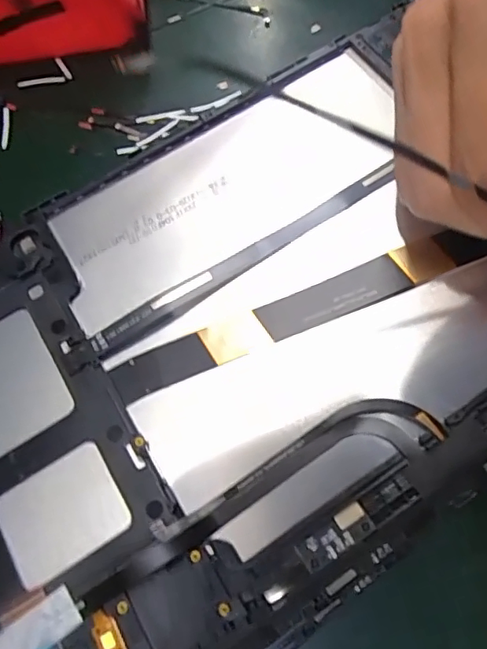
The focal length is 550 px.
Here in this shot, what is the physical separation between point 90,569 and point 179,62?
337 mm

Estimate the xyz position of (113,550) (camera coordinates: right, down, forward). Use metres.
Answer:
(-0.034, 0.060, 0.149)

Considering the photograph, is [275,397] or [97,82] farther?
[97,82]

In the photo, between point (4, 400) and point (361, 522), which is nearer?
point (361, 522)

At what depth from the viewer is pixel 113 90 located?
374 millimetres

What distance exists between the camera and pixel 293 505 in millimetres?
147

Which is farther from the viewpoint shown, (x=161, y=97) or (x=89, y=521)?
(x=161, y=97)

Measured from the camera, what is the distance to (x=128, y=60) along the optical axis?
37.9 centimetres

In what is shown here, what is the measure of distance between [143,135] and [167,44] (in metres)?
0.080

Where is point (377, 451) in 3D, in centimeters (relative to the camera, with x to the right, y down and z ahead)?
(3.7, 3.5, 14.8)

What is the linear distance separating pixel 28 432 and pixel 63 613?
50mm

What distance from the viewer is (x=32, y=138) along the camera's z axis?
37.0cm

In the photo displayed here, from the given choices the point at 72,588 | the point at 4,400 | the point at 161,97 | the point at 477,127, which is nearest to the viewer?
the point at 477,127

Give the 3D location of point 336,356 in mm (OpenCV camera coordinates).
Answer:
(28, 10, 160)

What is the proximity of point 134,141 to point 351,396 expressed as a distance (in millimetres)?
264

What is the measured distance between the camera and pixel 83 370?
0.170 metres

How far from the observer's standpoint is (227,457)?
155mm

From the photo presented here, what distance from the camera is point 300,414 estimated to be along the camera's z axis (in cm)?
15.6

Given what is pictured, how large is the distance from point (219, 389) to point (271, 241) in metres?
0.051

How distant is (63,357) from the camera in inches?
6.78

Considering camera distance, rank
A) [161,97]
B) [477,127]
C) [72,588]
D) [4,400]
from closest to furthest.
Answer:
[477,127] → [72,588] → [4,400] → [161,97]

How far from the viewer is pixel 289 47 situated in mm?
374

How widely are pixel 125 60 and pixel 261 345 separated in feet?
0.975
